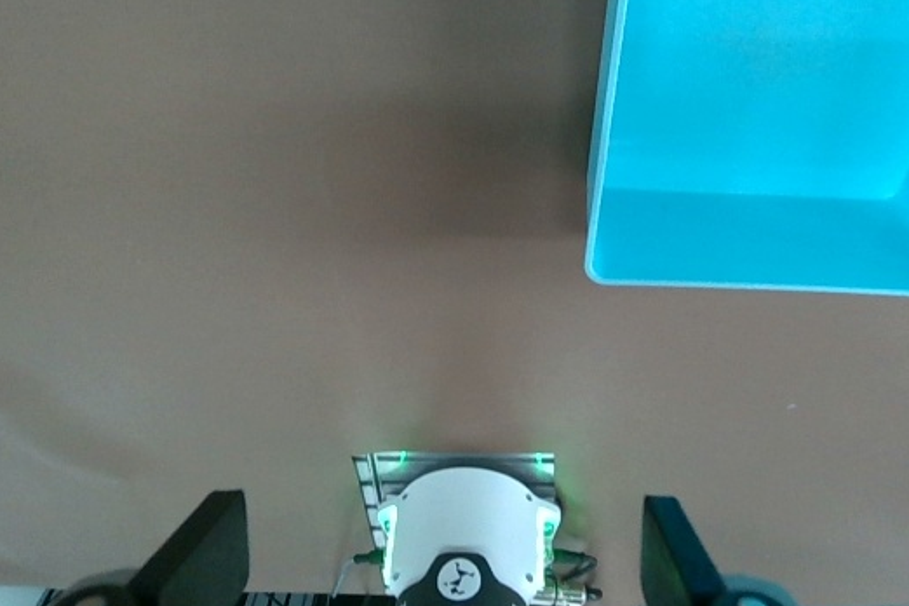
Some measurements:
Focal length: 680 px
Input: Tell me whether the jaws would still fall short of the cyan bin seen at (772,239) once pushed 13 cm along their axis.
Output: Yes.
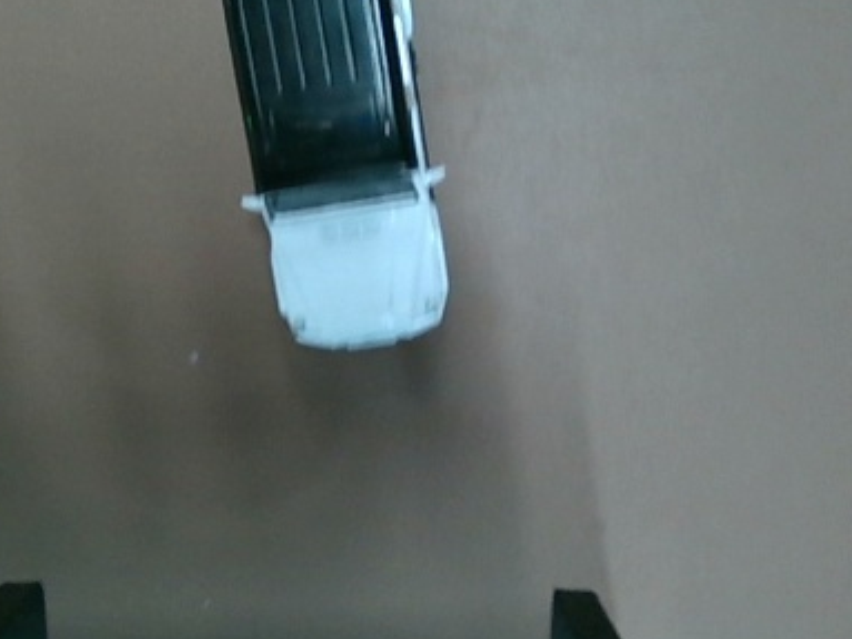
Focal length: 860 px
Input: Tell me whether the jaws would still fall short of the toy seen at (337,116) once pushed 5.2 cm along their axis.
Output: Yes.
